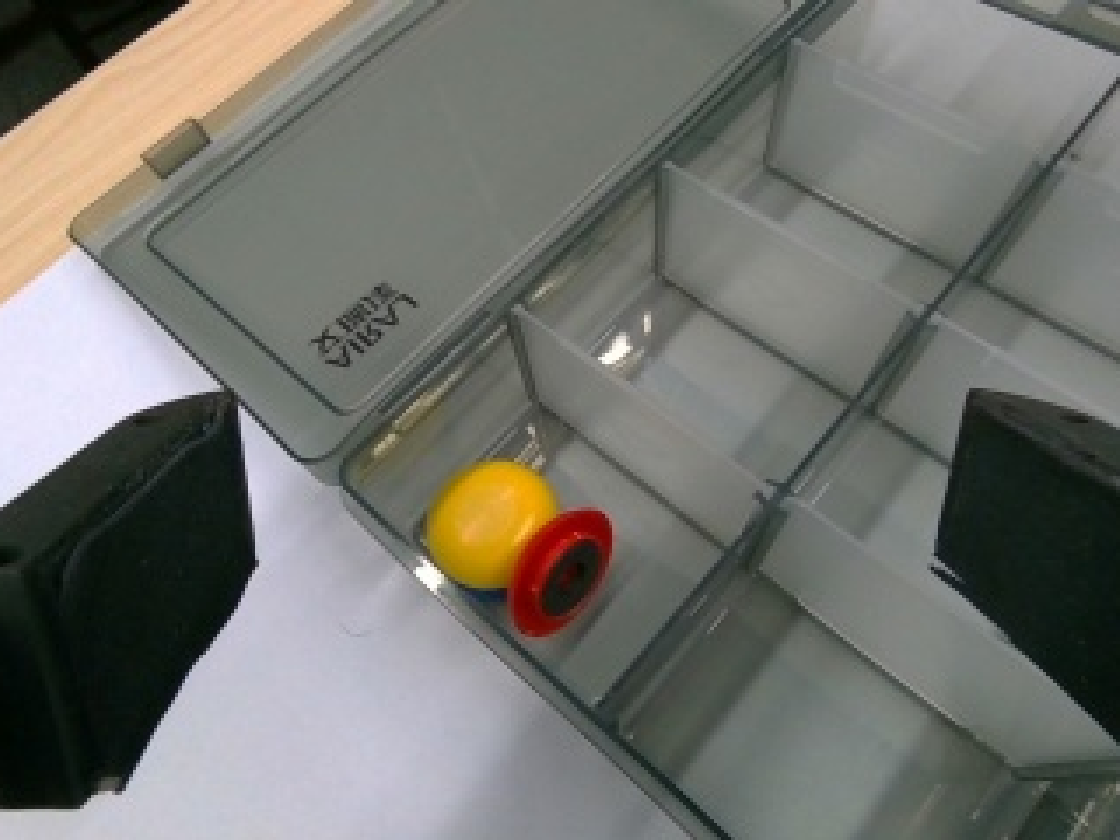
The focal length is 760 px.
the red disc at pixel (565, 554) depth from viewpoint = 0.15m.
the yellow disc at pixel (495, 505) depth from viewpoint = 0.16m.
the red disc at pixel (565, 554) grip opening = 0.03m.
